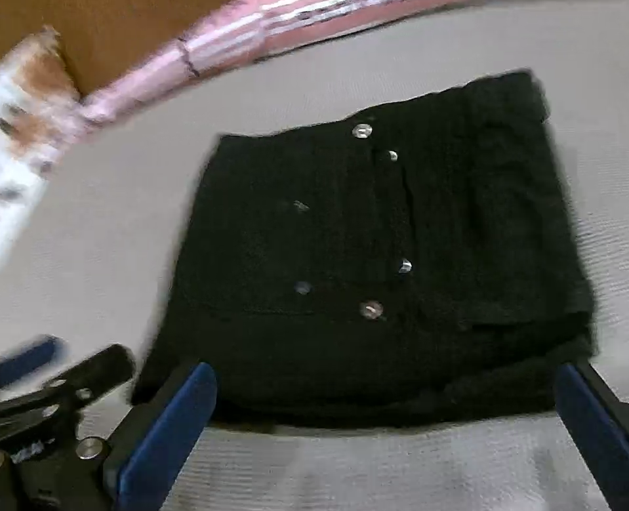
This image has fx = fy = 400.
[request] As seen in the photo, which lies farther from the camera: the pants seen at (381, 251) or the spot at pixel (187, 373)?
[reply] pants seen at (381, 251)
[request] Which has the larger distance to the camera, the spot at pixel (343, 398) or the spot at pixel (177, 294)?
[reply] spot at pixel (177, 294)
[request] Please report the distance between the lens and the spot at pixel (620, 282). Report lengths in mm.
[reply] 169
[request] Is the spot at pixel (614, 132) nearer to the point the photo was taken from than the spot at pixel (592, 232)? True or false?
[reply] False.
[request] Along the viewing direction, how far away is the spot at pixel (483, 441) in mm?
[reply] 156
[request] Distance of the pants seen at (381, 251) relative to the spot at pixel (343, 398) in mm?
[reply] 74
